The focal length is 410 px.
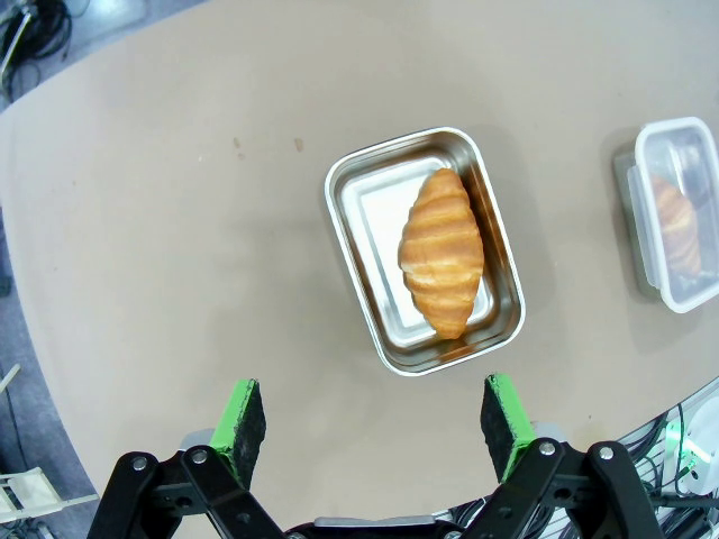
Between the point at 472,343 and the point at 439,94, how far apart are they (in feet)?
0.751

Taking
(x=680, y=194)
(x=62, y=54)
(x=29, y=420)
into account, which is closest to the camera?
(x=680, y=194)

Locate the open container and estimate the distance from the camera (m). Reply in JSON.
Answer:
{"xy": [367, 290], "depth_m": 0.364}

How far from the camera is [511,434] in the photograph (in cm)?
9.9

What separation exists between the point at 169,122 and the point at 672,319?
59.0 cm

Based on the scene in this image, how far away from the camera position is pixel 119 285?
1.186ft

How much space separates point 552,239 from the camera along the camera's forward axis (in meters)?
0.366

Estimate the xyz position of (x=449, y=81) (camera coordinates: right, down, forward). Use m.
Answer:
(0.086, -0.183, 0.348)

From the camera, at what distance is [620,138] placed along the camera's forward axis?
0.356 meters

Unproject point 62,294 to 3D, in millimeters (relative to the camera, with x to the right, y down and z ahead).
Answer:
(-323, 21, 361)

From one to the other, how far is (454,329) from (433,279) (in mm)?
52

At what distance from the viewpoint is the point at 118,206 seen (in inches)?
13.90

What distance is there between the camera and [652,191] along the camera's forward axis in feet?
0.990

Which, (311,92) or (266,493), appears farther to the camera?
(266,493)

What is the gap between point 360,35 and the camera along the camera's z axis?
1.119 ft

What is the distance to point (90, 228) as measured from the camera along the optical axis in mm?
355

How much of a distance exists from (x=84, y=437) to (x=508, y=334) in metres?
0.477

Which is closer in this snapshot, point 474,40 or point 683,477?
point 474,40
